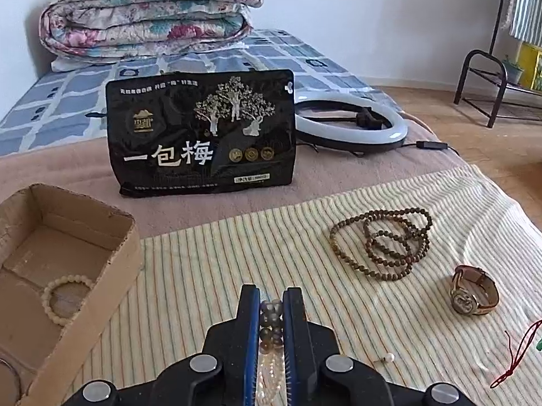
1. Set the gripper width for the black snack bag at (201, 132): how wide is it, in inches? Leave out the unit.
5.9
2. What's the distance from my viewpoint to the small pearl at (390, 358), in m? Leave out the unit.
0.265
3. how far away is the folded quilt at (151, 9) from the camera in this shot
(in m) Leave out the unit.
0.926
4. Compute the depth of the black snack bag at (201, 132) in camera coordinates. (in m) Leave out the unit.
0.414
